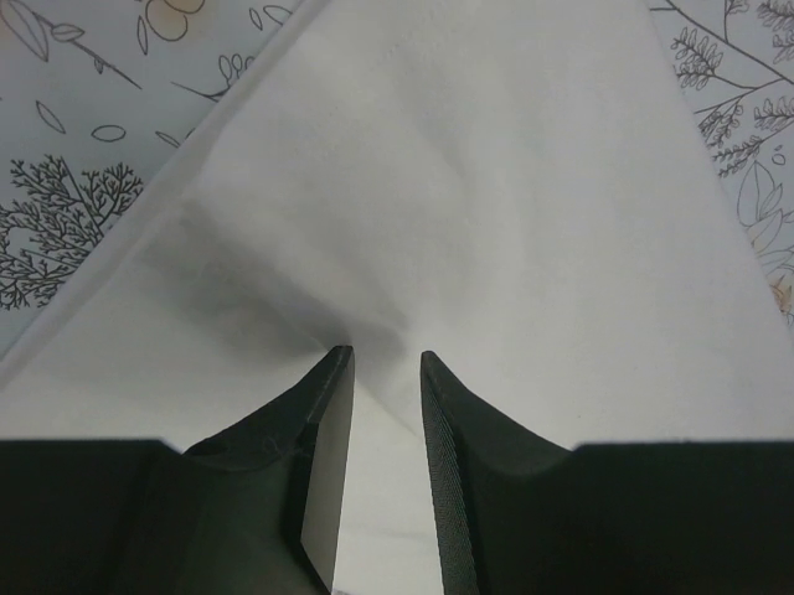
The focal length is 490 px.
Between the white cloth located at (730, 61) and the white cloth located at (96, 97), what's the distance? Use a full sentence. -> In the real scene, the white cloth located at (730, 61) and the white cloth located at (96, 97) are separated by 17.0 centimeters, point to point.
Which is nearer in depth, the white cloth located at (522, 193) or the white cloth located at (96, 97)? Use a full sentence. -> In the comparison between the white cloth located at (522, 193) and the white cloth located at (96, 97), the closer to the camera is the white cloth located at (96, 97).
